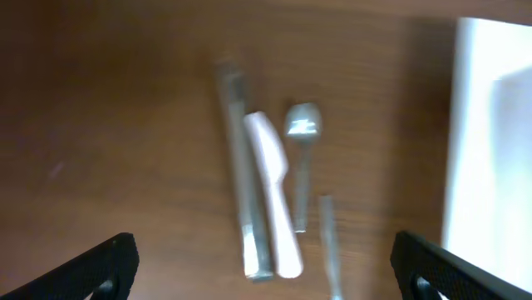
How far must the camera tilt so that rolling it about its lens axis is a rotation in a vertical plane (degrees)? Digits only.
77
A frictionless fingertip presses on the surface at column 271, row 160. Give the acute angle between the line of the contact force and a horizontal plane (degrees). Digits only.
88
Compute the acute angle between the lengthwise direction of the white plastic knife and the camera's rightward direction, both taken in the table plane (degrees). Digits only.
77
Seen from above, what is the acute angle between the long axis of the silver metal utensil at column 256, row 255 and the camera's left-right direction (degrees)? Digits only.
80
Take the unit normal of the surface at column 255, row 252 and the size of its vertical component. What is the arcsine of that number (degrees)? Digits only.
88
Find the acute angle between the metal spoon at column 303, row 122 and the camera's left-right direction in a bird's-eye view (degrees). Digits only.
82
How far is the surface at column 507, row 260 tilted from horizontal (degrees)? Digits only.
9
